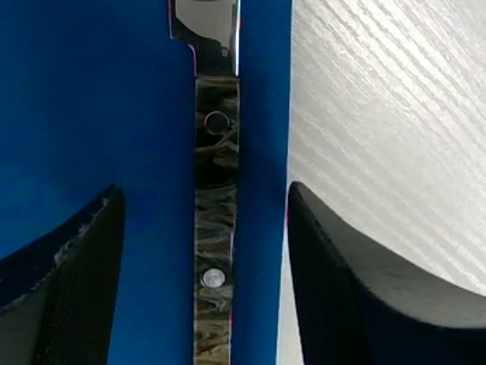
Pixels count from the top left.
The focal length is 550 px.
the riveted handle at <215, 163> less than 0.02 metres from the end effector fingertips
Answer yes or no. Yes
